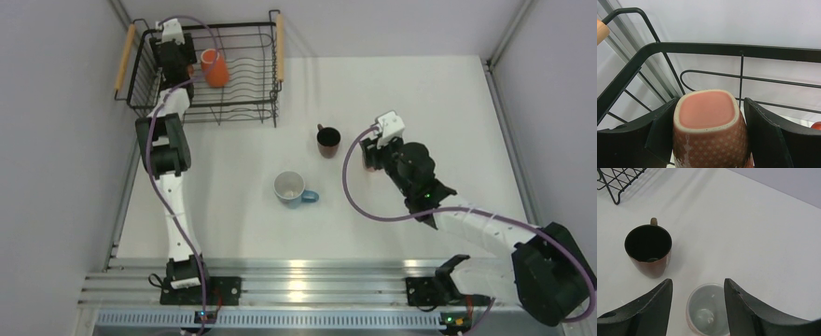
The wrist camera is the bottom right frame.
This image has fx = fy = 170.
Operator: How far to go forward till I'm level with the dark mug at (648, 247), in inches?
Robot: 4.9
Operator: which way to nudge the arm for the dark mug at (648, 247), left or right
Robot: left
